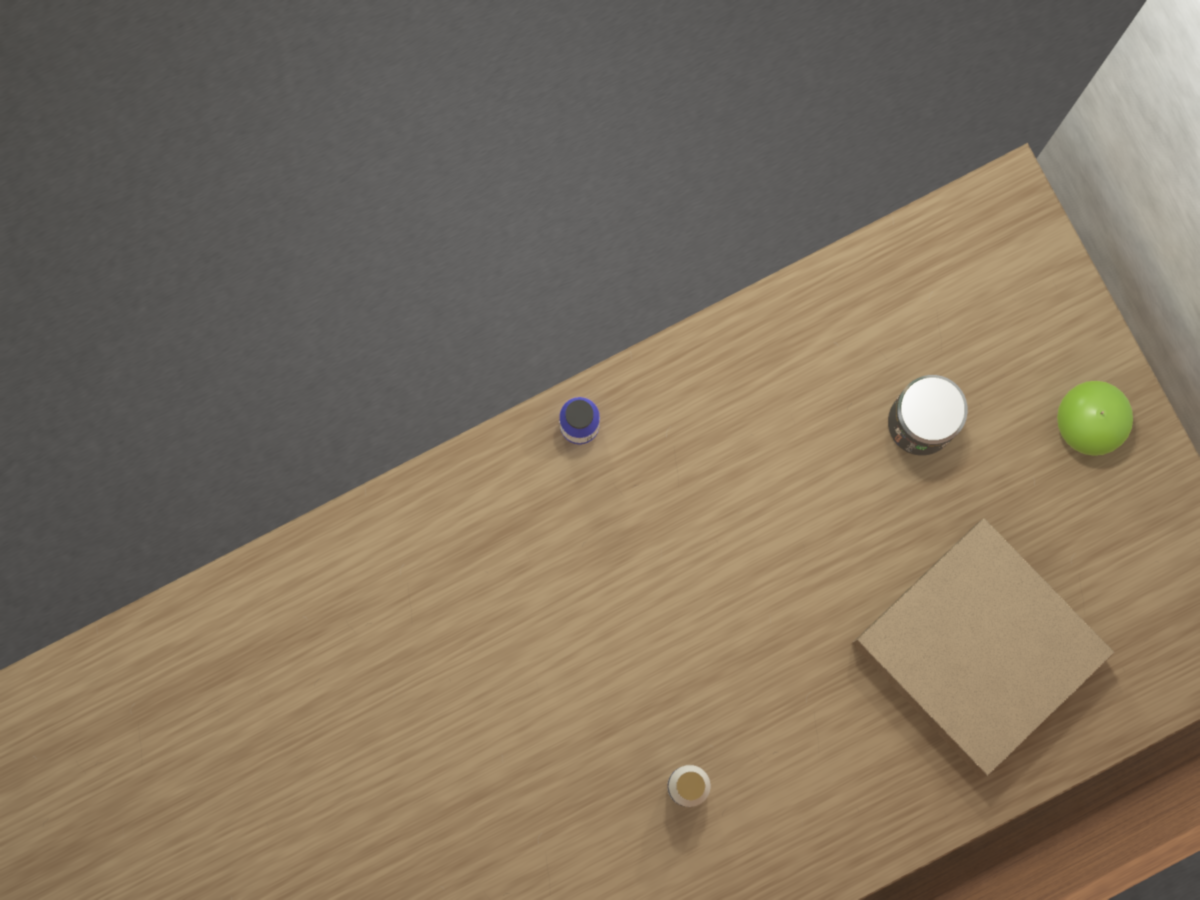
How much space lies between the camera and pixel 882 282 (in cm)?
312.0

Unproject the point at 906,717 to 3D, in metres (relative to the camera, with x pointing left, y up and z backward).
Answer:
(-0.332, -0.289, -3.061)

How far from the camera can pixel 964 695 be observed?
117.97 inches

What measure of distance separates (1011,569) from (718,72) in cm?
118.9

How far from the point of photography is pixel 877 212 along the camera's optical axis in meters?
3.94

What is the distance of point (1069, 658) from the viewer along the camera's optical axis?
3.00 meters

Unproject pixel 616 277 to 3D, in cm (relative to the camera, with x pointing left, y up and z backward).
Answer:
(-2.3, 24.0, -393.1)

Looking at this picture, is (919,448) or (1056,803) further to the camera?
(1056,803)

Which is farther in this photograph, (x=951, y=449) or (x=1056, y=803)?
(x=1056, y=803)

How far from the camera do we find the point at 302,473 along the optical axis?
12.780 ft

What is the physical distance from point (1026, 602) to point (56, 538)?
4.872ft

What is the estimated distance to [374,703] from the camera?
3061 mm

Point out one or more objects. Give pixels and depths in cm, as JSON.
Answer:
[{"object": "box", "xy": [983, 648], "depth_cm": 300.3}]

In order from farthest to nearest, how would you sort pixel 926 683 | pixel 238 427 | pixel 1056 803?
pixel 238 427 > pixel 1056 803 > pixel 926 683

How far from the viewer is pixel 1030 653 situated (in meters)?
3.00

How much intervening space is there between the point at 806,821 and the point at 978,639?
271 mm

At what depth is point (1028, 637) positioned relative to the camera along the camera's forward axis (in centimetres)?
300.4

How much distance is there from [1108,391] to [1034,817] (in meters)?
0.68
